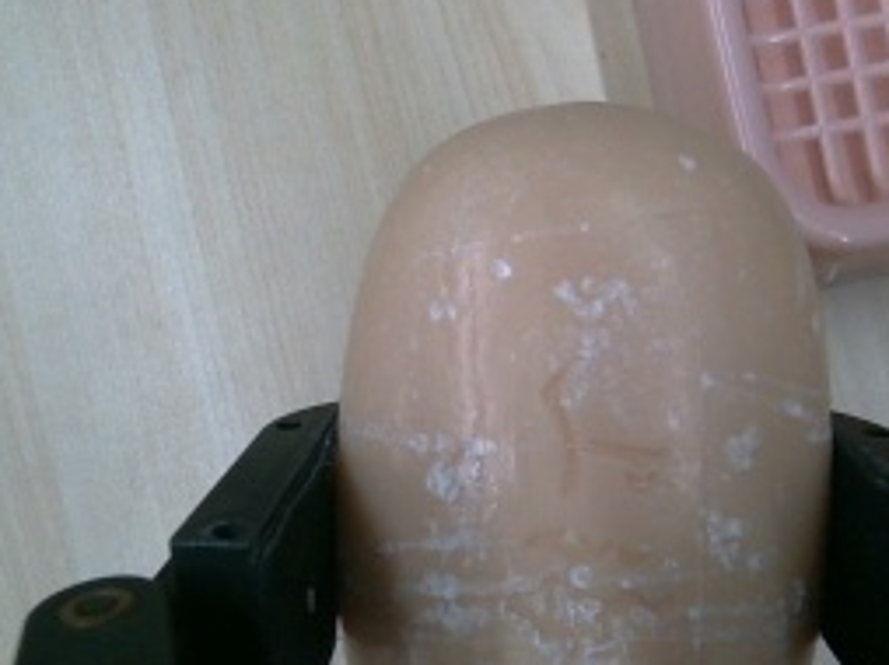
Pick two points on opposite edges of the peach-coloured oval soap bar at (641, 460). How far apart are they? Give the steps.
Real size: about 5.0 cm
Endpoints: (341, 460), (827, 460)
Size in the image = 827 - 341 = 486 px
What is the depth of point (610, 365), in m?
0.069
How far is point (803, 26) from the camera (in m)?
0.149
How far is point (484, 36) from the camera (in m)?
0.164
